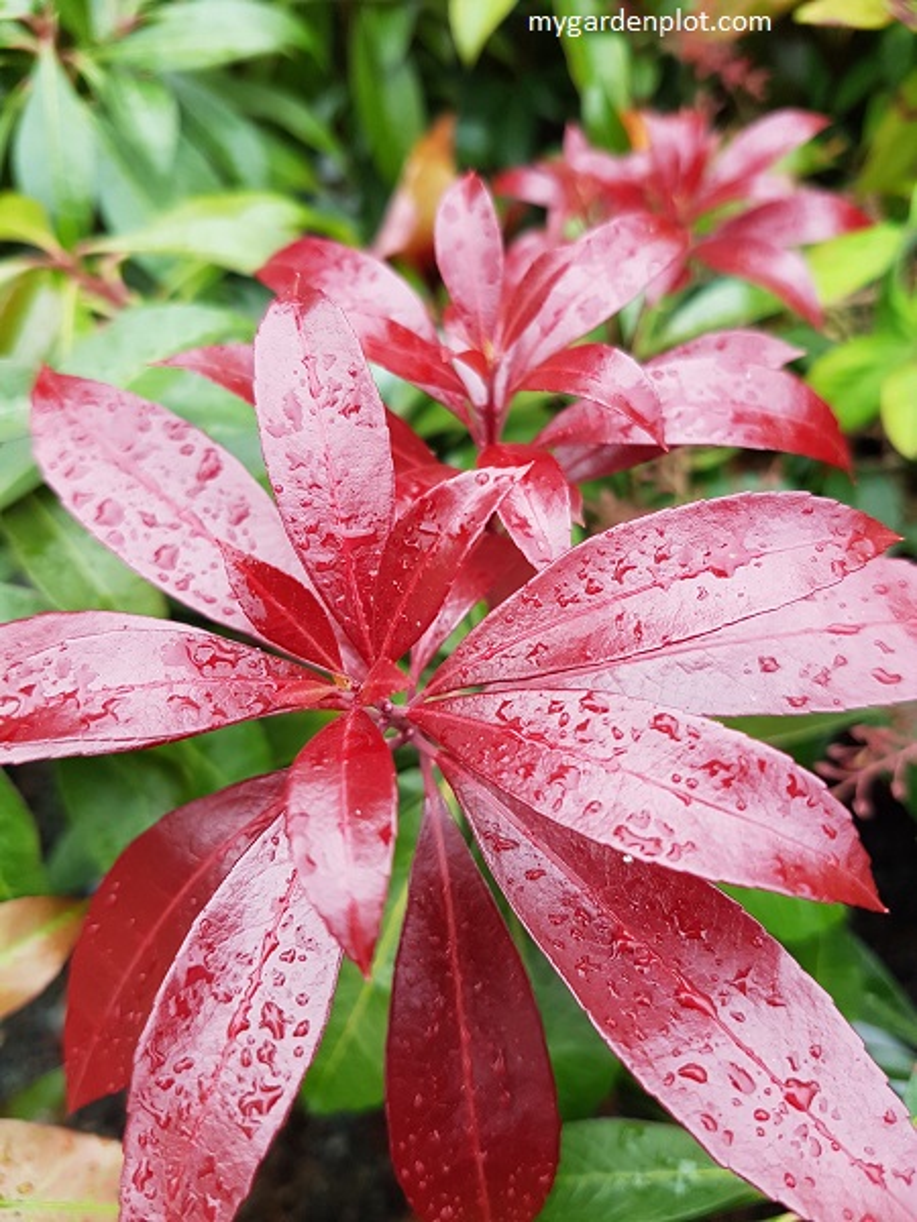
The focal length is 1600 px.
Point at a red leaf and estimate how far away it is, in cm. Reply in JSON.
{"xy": [667, 583], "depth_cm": 22.8}
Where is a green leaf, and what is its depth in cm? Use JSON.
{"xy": [365, 1003], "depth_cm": 30.1}
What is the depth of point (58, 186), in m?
0.344
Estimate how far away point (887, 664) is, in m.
0.230
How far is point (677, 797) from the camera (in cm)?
21.3
